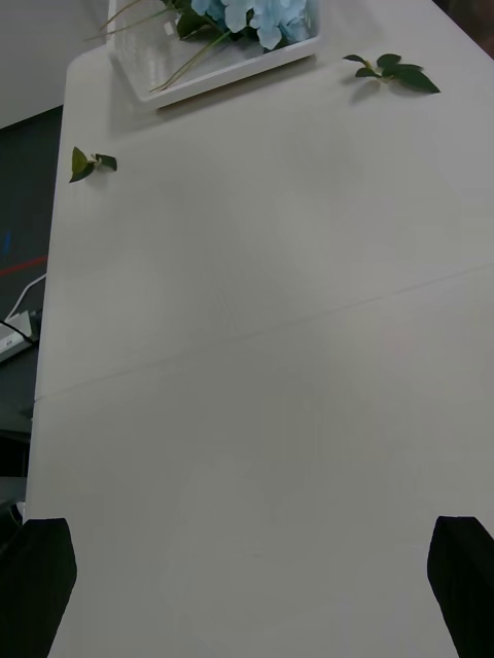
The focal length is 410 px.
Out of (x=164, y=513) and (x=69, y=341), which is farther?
(x=69, y=341)

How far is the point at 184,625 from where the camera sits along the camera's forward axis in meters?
0.345

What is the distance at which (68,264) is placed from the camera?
60.7 cm

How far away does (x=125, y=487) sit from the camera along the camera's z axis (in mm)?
418

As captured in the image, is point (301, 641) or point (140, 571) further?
point (140, 571)

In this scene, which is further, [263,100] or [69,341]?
[263,100]

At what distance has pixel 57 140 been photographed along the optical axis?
2.219m

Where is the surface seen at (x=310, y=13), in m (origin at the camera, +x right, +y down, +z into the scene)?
(0.117, -0.544, 0.686)

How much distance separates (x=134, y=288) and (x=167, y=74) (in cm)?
50.3

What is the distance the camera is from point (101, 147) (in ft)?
2.425

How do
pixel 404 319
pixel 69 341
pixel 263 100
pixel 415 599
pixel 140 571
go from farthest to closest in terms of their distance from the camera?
pixel 263 100 → pixel 69 341 → pixel 404 319 → pixel 140 571 → pixel 415 599

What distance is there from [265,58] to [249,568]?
0.736 metres

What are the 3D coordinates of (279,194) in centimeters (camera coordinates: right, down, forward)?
(5.2, -18.9, 56.3)

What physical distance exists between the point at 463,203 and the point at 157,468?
464 millimetres

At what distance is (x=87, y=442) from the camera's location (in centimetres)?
45.4

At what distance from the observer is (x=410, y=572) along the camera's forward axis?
1.060 feet

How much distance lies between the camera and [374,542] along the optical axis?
1.113 ft

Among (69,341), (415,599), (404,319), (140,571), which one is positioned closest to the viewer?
(415,599)

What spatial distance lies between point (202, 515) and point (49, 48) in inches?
99.13

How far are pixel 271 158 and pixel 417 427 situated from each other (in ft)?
1.423

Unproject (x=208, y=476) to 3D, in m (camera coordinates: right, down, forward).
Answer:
(-0.033, 0.146, 0.401)

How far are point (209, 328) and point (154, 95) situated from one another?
47.6cm

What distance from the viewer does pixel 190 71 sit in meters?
0.767
